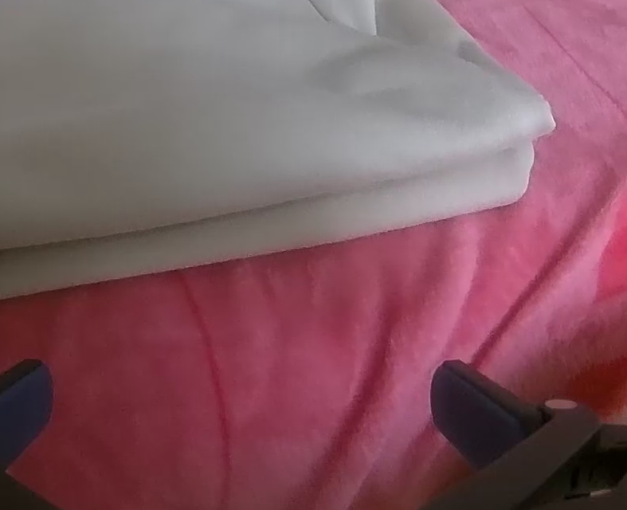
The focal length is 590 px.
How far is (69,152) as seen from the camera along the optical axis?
0.176m

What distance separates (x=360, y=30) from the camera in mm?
240

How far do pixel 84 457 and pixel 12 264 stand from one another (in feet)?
0.232

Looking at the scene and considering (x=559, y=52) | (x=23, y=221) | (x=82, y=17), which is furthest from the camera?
(x=559, y=52)

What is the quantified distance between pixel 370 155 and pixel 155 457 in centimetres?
11.1

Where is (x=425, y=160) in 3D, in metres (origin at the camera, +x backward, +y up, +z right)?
(-0.184, 0.029, 0.035)

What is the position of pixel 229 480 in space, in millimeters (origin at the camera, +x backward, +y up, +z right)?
(-163, -65, -23)

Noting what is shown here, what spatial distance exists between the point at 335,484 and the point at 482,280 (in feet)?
0.280

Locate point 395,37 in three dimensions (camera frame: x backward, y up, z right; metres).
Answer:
(-0.240, 0.091, 0.036)

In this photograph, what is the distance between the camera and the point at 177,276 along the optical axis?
20.1cm

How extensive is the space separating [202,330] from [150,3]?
153mm

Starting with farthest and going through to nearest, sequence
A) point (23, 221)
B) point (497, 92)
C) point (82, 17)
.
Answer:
point (82, 17) → point (497, 92) → point (23, 221)

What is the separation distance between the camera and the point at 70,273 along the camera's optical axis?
187mm

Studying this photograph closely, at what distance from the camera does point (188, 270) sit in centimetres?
20.2

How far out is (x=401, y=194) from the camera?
197mm

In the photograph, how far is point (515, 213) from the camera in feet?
0.707

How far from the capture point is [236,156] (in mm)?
177

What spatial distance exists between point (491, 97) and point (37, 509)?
17.6 cm

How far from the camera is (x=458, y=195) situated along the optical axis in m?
0.203

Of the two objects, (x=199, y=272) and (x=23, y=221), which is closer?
(x=23, y=221)

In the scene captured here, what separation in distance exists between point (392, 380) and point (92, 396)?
0.094 meters

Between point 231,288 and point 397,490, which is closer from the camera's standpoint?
point 397,490

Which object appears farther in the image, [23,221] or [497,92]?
[497,92]
